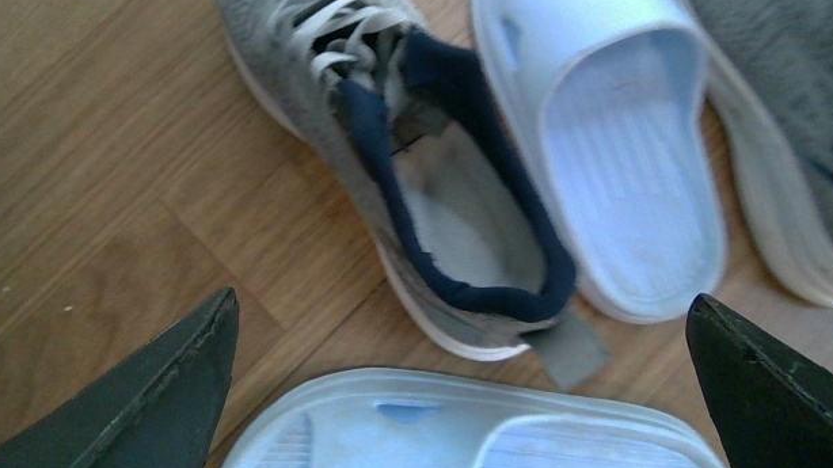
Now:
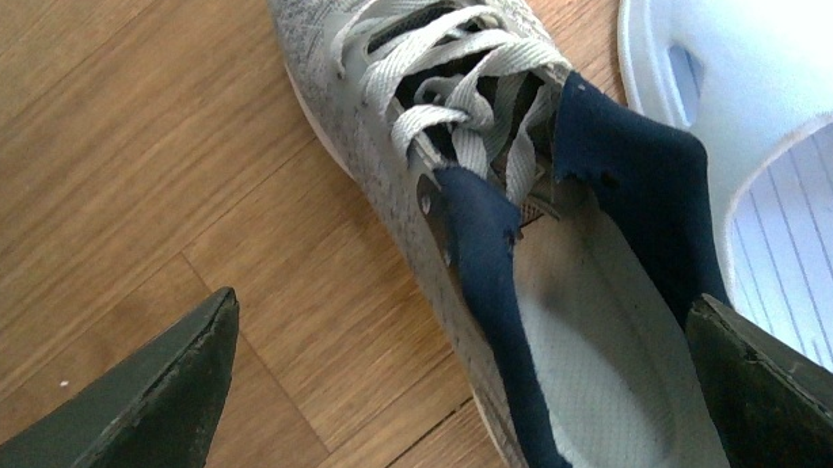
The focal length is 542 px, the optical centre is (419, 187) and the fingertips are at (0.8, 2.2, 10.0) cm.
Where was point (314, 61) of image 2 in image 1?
[255, 37]
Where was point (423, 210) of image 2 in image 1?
[333, 112]
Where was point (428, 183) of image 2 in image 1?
[333, 95]
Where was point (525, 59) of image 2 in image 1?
[389, 19]
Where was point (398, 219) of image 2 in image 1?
[319, 131]
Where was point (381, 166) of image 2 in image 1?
[305, 98]
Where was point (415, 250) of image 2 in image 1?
[331, 147]
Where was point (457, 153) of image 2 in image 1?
[352, 77]
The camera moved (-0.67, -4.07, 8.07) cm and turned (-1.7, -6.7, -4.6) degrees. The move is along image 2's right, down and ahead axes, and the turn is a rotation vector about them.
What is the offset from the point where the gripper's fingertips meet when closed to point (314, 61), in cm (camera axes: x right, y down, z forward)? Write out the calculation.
Same point in image 1: (255, 37)
Lens distortion: small
Corrected for the turn = (255, 37) rotated by (1.7, 6.7, 4.6) degrees = (334, 14)
Shift in y = 14 - 61 = -47 px
Pixels from centre = 14 - 187 = -173 px
Depth = (focal length · move down - pixels from centre · move ahead) / shift = (542 · (-4.07) - (-173) · 8.07) / (-47) = (-2205.94 - (-1396.11)) / (-47) = -809.83 / (-47) = 17.2 cm
Right of the camera = (x - centre x) · depth / focal length = (314 - 419) · 17.2 / 542 = -3.3 cm
Down from the camera = (y - centre y) · depth / focal length = (61 - 187) · 17.2 / 542 = -4.0 cm
Offset = (right, down, depth) - fingertips = (-3.3, -4.0, 17.2) - (0.8, 2.2, 10.0) = (-4.1, -6.2, 7.2) cm
Between the fingers? no
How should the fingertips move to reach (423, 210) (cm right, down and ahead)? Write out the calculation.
Same point in image 1: (333, 112)
Lens distortion: small
Corrected for the turn = (333, 112) rotated by (1.7, 6.7, 4.6) degrees = (404, 92)
Shift in y = 92 - 210 = -118 px
Pixels from centre = 92 - 187 = -95 px
Depth = (focal length · move down - pixels from centre · move ahead) / shift = (542 · (-4.07) - (-95) · 8.07) / (-118) = (-2205.94 - (-766.65)) / (-118) = -1439.29 / (-118) = 12.2 cm
Right of the camera = (x - centre x) · depth / focal length = (423 - 419) · 12.2 / 542 = 0.1 cm
Down from the camera = (y - centre y) · depth / focal length = (210 - 187) · 12.2 / 542 = 0.5 cm
Offset = (right, down, depth) - fingertips = (0.1, 0.5, 12.2) - (0.8, 2.2, 10.0) = (-0.7, -1.7, 2.2) cm
Between the fingers? no
